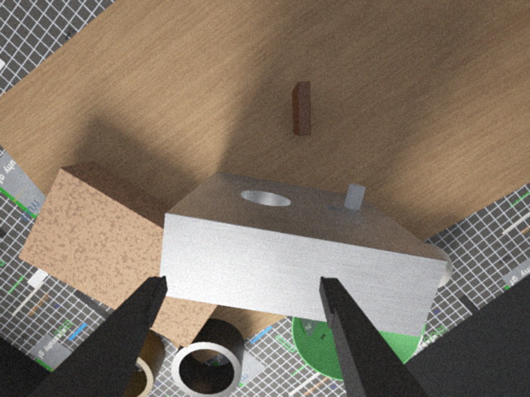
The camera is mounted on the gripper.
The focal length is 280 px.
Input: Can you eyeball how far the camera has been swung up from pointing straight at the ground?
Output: 14°
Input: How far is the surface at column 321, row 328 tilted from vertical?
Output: 41°
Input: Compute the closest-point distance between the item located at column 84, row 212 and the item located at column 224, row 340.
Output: 0.5 cm
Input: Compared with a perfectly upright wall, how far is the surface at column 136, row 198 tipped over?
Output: 0°
